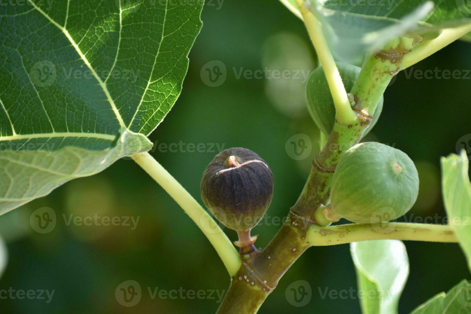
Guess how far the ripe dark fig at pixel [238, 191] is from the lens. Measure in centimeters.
It's 40cm away.
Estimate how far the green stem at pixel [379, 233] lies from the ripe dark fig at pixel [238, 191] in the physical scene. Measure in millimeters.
Around 74mm.
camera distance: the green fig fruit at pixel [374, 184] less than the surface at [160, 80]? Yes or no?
Yes.
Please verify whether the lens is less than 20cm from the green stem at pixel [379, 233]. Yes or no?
No.
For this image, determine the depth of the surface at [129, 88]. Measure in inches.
Roughly 16in.
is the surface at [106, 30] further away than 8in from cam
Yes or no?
Yes.
